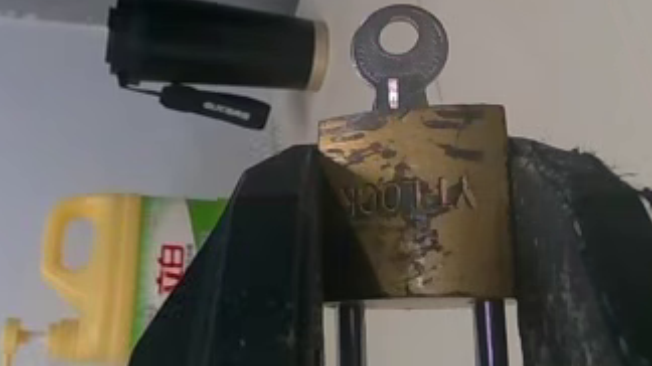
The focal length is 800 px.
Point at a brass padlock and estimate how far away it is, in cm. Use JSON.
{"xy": [415, 167], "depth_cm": 9.5}
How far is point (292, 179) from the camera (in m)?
0.090
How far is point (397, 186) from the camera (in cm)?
9.5
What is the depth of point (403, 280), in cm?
9.1
